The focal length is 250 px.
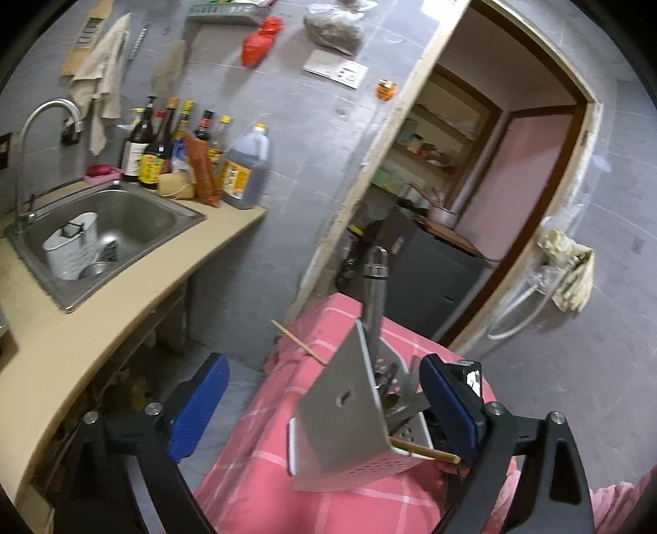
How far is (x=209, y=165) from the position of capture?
53.0cm

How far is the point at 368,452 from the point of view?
12.8cm

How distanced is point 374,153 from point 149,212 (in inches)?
25.37

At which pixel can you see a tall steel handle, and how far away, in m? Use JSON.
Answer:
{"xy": [376, 296], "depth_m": 0.191}

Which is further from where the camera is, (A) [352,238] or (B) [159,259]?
(A) [352,238]

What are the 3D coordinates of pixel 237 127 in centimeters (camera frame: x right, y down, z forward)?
(-26.6, -49.0, 63.5)

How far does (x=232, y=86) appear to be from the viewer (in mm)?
565

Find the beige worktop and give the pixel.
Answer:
(70, 341)

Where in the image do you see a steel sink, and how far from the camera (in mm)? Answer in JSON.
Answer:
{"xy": [111, 230], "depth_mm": 501}

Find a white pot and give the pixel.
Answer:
(72,247)

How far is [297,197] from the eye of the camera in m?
0.741

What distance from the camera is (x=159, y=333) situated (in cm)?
94.2

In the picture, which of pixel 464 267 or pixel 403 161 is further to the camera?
pixel 403 161

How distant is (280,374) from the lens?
1.320 feet

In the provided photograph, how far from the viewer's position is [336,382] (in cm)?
19.7

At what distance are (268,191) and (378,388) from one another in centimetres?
67.7

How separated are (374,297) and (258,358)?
1037 millimetres

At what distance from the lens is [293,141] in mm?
655

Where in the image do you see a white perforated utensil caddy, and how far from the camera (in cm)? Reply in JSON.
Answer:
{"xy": [349, 415], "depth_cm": 16.1}

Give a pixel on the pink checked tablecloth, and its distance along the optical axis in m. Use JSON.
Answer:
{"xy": [263, 464], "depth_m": 0.214}

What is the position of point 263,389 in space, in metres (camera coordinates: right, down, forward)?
(-0.106, 0.181, 0.410)

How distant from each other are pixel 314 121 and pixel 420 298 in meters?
1.005
